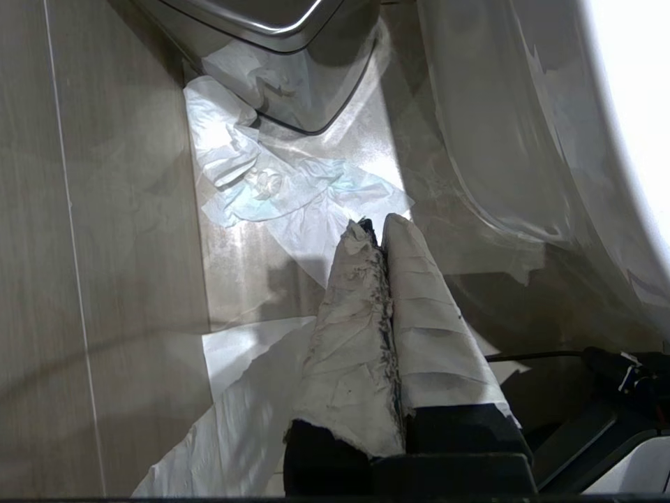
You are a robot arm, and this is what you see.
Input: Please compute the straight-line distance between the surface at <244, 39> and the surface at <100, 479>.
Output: Roughly 14.2 inches.
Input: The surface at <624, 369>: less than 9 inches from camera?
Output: nope
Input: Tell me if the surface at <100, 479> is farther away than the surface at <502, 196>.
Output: nope
